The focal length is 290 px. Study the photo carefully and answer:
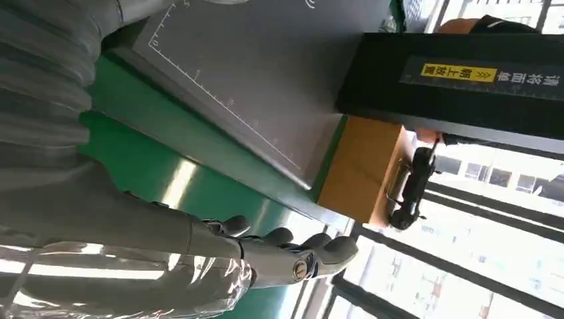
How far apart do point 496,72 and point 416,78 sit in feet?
0.34

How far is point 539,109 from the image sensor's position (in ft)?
1.18

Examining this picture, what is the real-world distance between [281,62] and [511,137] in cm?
32.0

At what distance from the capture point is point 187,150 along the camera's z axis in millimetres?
335

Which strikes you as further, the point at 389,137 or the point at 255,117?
the point at 389,137

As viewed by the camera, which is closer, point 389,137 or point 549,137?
point 549,137

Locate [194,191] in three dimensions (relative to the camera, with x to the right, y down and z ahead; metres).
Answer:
(-0.117, 0.039, 0.382)

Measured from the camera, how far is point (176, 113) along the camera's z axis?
309 mm

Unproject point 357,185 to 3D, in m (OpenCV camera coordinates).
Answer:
(0.156, 0.049, 0.600)

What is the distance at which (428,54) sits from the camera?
1.499 ft

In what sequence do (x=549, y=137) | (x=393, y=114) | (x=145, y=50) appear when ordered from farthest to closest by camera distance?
(x=393, y=114) → (x=549, y=137) → (x=145, y=50)

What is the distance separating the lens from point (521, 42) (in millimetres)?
397

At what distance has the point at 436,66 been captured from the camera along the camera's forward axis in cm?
44.4

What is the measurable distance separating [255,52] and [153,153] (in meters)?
0.16

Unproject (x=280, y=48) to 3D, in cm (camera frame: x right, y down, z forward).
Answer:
(-0.3, -14.1, 35.9)

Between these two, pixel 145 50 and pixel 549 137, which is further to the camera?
pixel 549 137

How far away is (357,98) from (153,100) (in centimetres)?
33.3

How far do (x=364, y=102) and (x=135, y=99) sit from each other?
1.153 feet

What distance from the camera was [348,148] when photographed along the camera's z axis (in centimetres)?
63.0

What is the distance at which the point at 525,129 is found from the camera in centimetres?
36.0

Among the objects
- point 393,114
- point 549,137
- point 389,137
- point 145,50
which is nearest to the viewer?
point 145,50

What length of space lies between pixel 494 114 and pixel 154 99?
42.3cm

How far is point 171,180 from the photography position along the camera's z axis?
0.35 meters
